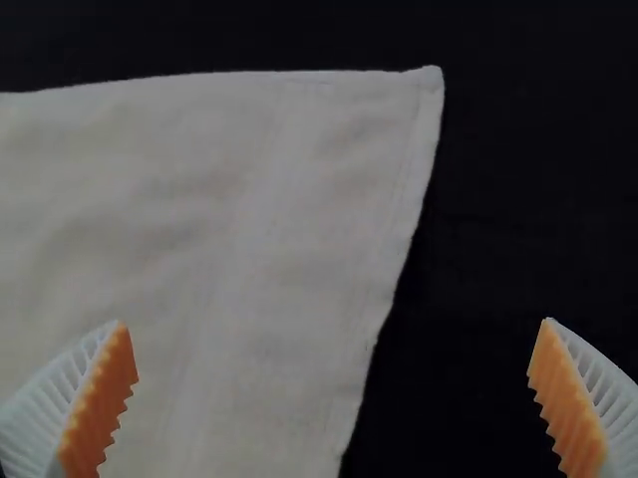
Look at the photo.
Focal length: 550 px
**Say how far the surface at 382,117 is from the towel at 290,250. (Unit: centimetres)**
Roughly 9 cm.

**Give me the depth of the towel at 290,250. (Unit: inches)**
Roughly 10 in.

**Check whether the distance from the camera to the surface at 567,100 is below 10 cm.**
Nope.

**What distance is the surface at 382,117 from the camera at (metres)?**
Roughly 0.28 m.

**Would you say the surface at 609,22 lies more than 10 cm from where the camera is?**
Yep.

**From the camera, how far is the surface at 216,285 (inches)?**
Roughly 10 in.

